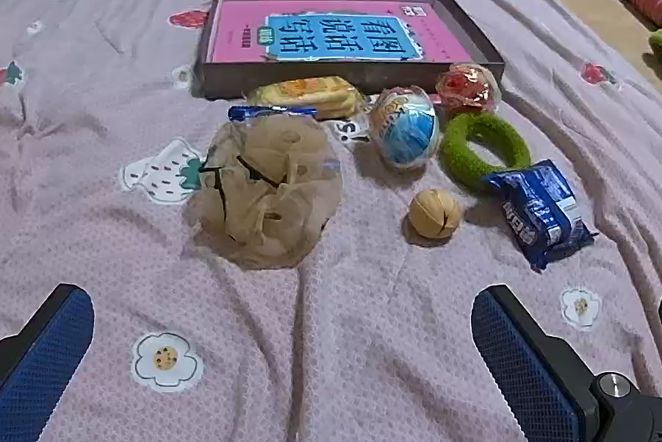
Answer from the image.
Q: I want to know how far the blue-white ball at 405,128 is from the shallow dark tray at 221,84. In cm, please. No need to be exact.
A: 19 centimetres
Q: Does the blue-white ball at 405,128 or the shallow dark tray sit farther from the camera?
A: the shallow dark tray
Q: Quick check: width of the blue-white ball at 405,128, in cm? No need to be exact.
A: 5 centimetres
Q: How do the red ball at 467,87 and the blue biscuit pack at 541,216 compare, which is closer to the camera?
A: the blue biscuit pack
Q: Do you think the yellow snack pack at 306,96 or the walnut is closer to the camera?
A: the walnut
